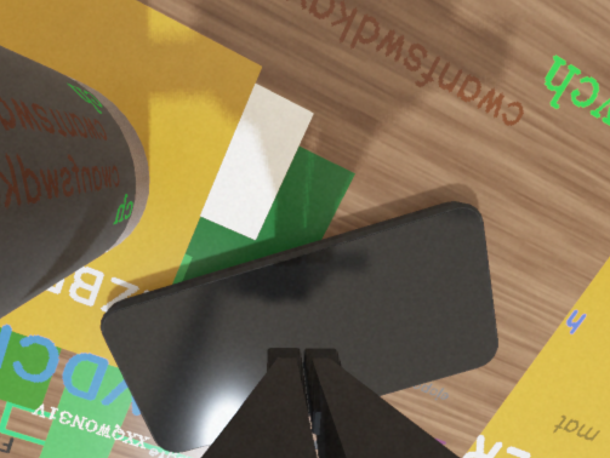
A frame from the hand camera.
From point x=340, y=155 to the phone near x=314, y=293 it is 0.054 metres.
The camera's distance to the phone near x=314, y=293 comes out to 0.129 metres.
The camera is separated from point x=514, y=396 by 0.164 metres.
The distance between the lens and point x=402, y=183 is 0.134 metres.
Checking point x=340, y=155 against point x=560, y=293, the one with less depth is point x=340, y=155.
The distance from the camera to point x=395, y=63 is 0.125 metres.
The camera's distance to point x=486, y=165 comes out to 0.138 metres.
